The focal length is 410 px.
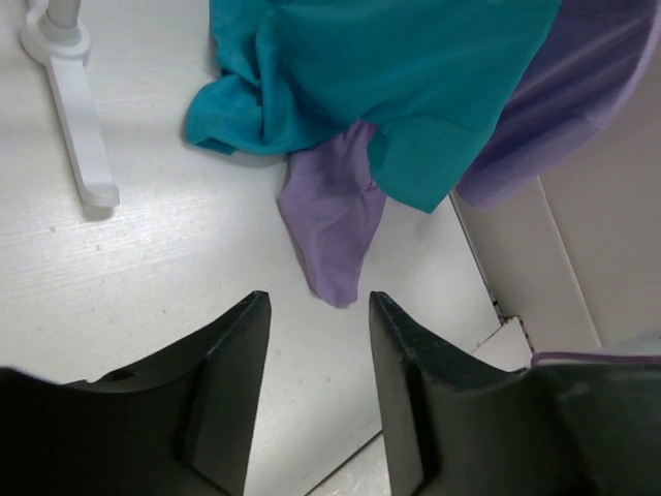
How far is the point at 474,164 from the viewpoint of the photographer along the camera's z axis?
608 mm

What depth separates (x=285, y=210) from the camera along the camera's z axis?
532mm

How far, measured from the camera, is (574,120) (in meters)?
0.495

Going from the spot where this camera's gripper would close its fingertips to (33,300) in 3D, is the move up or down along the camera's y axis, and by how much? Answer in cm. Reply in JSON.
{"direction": "down", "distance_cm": 2.5}

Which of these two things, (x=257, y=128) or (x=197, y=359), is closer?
(x=197, y=359)

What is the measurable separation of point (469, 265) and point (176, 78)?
58.5cm

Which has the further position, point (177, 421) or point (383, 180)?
point (383, 180)

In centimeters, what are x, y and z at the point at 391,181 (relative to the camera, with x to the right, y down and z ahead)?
(7.2, -8.9, 49.8)

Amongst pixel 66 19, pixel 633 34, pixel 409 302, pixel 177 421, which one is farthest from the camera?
pixel 409 302

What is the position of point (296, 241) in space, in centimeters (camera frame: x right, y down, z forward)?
(-4.9, -1.7, 54.4)

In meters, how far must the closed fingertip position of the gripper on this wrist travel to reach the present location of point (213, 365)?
0.068

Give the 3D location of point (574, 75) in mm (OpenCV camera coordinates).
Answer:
(293, -216, 486)

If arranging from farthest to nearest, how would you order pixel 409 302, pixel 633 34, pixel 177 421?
pixel 409 302 → pixel 633 34 → pixel 177 421

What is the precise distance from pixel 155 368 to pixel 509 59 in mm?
397

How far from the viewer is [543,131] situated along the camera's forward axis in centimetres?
52.7

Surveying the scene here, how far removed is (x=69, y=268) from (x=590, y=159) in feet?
2.449

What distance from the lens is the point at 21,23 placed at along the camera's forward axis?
1.333 feet

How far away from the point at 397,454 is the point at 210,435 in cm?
4.4

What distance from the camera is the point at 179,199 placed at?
46.1cm

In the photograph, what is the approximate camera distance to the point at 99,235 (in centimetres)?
40.2

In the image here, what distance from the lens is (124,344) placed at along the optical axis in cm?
39.1

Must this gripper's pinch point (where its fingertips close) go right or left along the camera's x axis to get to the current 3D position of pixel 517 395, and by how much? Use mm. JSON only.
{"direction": "right", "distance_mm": 24}

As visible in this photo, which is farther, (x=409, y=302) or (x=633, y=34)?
(x=409, y=302)

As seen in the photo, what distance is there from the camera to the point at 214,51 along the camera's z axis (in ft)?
1.786

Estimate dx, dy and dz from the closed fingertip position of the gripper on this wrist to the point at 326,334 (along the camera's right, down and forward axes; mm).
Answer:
(-3, 90, 386)

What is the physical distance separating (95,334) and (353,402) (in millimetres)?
319

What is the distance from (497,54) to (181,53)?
381 millimetres
